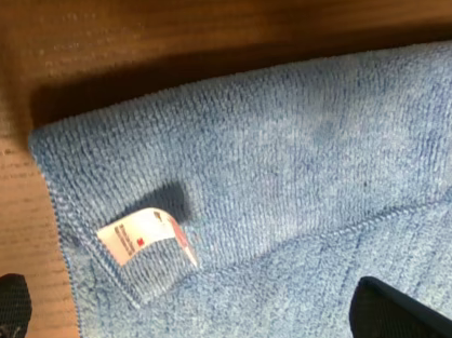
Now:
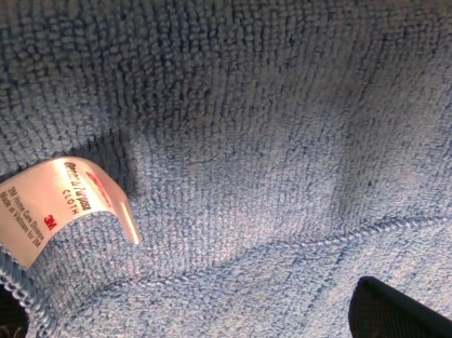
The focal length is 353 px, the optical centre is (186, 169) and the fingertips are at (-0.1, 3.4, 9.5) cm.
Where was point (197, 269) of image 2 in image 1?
[243, 260]
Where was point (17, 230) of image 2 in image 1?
[120, 246]
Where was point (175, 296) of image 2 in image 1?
[232, 284]
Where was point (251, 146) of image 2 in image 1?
[267, 169]
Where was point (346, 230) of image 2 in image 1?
[354, 221]
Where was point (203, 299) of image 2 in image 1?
[254, 285]
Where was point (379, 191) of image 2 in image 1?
[374, 188]
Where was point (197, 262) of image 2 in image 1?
[243, 255]
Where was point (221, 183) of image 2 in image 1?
[250, 196]
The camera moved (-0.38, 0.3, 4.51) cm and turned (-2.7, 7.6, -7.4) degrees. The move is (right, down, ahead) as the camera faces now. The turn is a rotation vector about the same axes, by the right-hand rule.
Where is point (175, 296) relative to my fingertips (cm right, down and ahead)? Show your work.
Match in image 1: (232, 284)
Lens distortion: small
Corrected for the turn = (232, 284) rotated by (2.7, -7.6, 7.4) degrees = (171, 267)
Shift in y = 267 − 296 = -29 px
Pixels from centre = 267 − 169 = 98 px
Depth = (focal length × move down − pixels from centre × move ahead) / shift = (353 × 0.3 − 98 × 4.51) / (-29) = (105.9 − 441.98) / (-29) = -336.08 / (-29) = 11.6 cm
Right of the camera = (x − centre x) × depth / focal length = (175 − 186) × 11.6 / 353 = -0.4 cm
Down from the camera = (y − centre y) × depth / focal length = (296 − 169) × 11.6 / 353 = 4.2 cm
Offset = (right, down, depth) − fingertips = (-0.4, 4.2, 11.6) − (-0.1, 3.4, 9.5) = (-0.3, 0.8, 2.1) cm
Between the fingers? maybe
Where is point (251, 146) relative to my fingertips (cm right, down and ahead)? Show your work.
Match in image 1: (267, 169)
Lens distortion: small
Corrected for the turn = (267, 169) rotated by (2.7, -7.6, 7.4) degrees = (219, 160)
Shift in x = 219 − 251 = -32 px
Pixels from centre = 219 − 186 = 33 px
Depth = (focal length × move right − pixels from centre × move ahead) / shift = (353 × (-0.38) − 33 × 4.51) / (-32) = (-134.14 − 148.83) / (-32) = -282.97 / (-32) = 8.8 cm
Right of the camera = (x − centre x) × depth / focal length = (251 − 186) × 8.8 / 353 = 1.6 cm
Down from the camera = (y − centre y) × depth / focal length = (146 − 169) × 8.8 / 353 = -0.6 cm
Offset = (right, down, depth) − fingertips = (1.6, -0.6, 8.8) − (-0.1, 3.4, 9.5) = (1.7, -4.0, -0.7) cm
Between the fingers? no
